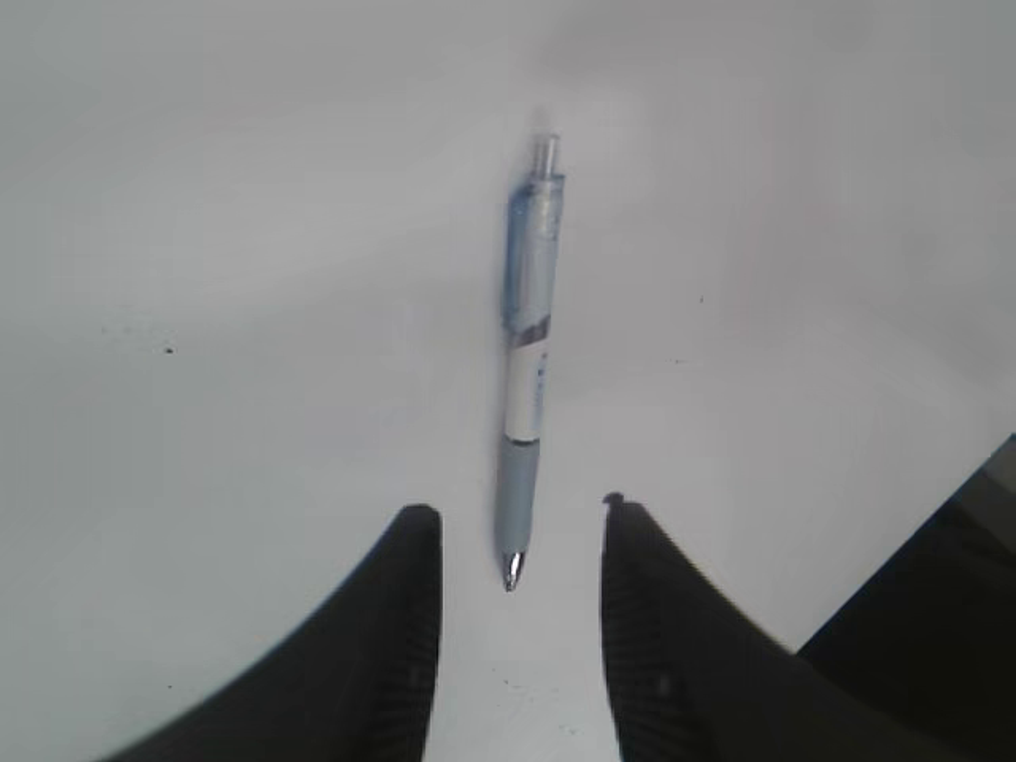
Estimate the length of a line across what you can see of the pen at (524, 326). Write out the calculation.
Physical size: about 14.4 cm
Endpoints: (501, 571), (542, 135)
Apparent size = sqrt((542 - 501)^2 + (571 - 135)^2) = 438 px
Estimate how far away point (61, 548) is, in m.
0.25
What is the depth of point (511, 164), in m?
0.23
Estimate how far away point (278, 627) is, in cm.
26.4
